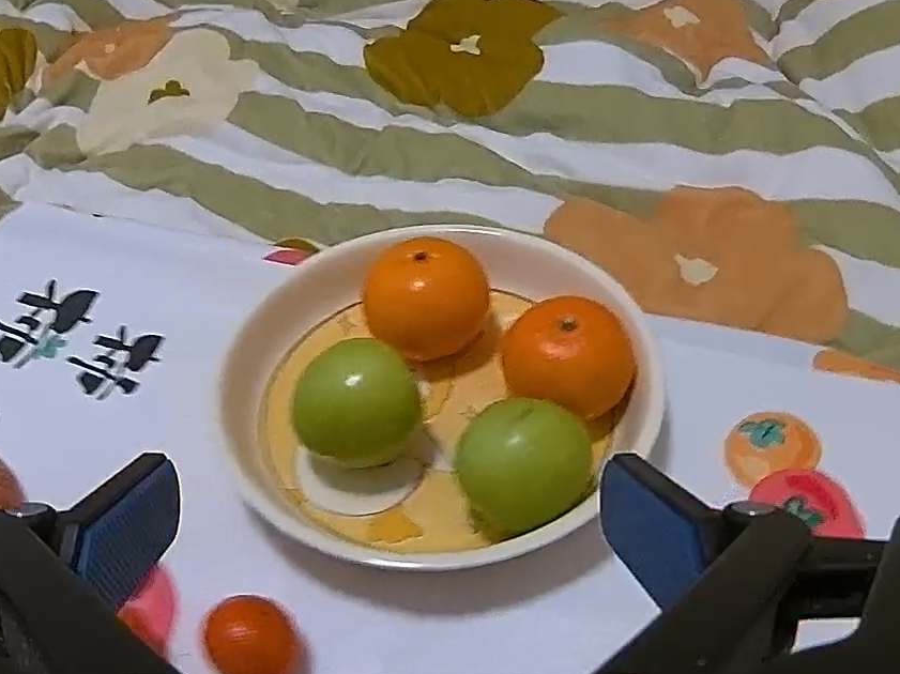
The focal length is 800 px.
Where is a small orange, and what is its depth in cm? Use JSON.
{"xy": [564, 350], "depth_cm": 32.1}
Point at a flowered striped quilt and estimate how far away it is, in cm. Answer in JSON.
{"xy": [808, 162], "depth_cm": 71.0}
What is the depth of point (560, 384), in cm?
31.9
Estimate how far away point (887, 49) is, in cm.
83.0
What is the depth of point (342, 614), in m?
0.289
